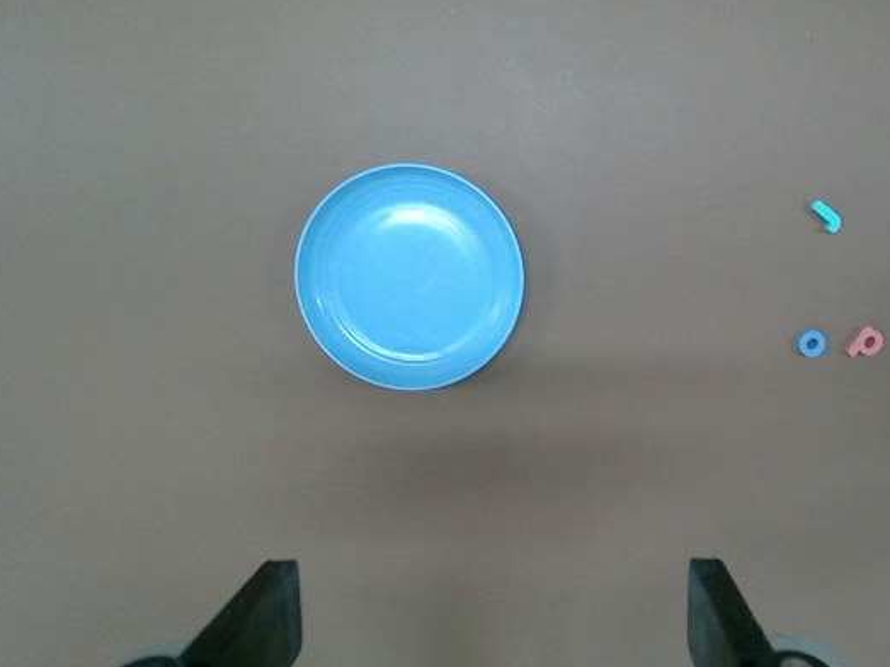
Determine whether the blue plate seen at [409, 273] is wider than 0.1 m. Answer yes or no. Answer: yes
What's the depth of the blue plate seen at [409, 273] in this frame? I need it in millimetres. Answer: 590 mm.
